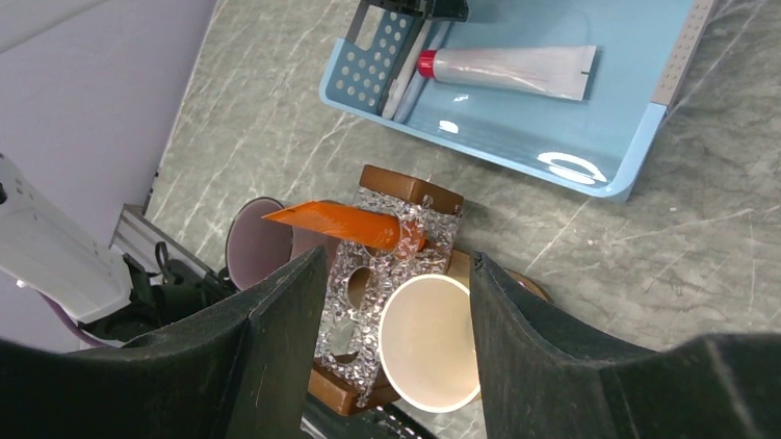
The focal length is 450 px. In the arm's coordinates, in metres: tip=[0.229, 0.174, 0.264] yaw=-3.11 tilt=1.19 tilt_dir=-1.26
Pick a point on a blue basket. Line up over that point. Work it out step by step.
Blue basket: at (626, 2)
Going straight down, the gripper lands at: (585, 287)
Offset right in the image: about 0.054 m
Offset up in the image: about 0.230 m
Image right, in the arm's axes = (cos(yaw), sin(yaw)) = (cos(-3.11), sin(-3.11)) = (-1.000, -0.032)
Image up, in the arm's axes = (-sin(yaw), cos(yaw)) = (0.032, -1.000)
Move = offset right * image right + offset up * image up = 0.054 * (-1.000, -0.032) + 0.230 * (0.032, -1.000) = (-0.047, -0.232) m
New position = tip + move = (0.229, 0.174) + (-0.047, -0.232) = (0.182, -0.058) m
Length of the move = sqrt((-0.047)^2 + (-0.232)^2) = 0.237 m
Lined up to begin with (within 0.02 m)? 0.237 >= 0.02, so no
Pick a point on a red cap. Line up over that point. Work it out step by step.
Red cap: at (427, 56)
Going straight down, the gripper lands at: (585, 287)
Offset right in the image: about -0.119 m
Offset up in the image: about 0.220 m
Image right, in the arm's axes = (cos(yaw), sin(yaw)) = (cos(-3.11), sin(-3.11)) = (-1.000, -0.032)
Image up, in the arm's axes = (-sin(yaw), cos(yaw)) = (0.032, -1.000)
Move = offset right * image right + offset up * image up = -0.119 * (-1.000, -0.032) + 0.220 * (0.032, -1.000) = (0.126, -0.216) m
New position = tip + move = (0.229, 0.174) + (0.126, -0.216) = (0.355, -0.042) m
Length of the move = sqrt(0.126^2 + (-0.216)^2) = 0.250 m
Lined up to begin with (within 0.02 m)? 0.250 >= 0.02, so no
